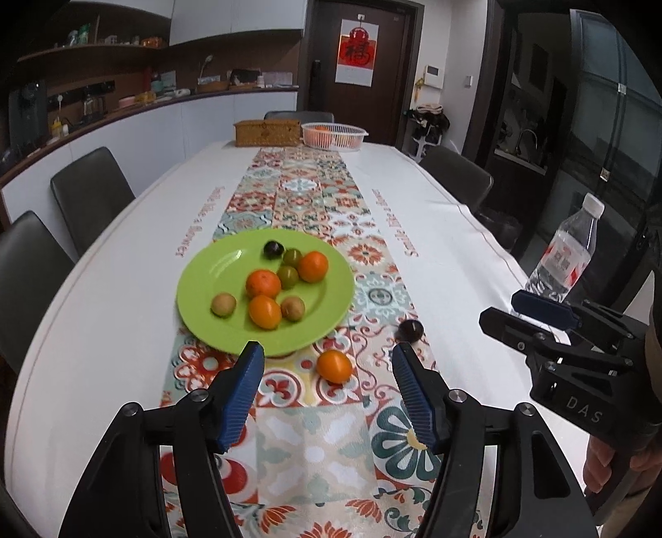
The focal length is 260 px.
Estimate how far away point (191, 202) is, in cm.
48.6
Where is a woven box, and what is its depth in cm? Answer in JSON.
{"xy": [249, 131], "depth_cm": 82.6}
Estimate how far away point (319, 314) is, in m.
0.28
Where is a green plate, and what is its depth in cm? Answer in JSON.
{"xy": [221, 267], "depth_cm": 32.6}
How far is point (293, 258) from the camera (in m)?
0.33
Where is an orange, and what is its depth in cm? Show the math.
Pixel: (263, 309)
Edges: (251, 299), (278, 325)
Size in the image = sqrt((278 - 251)**2 + (325 - 299)**2) = 37 px
Physical size ~ 3.9 cm
Distance = focal length * physical size / size in the image = 260 * 3.9 / 37 = 27.4 cm
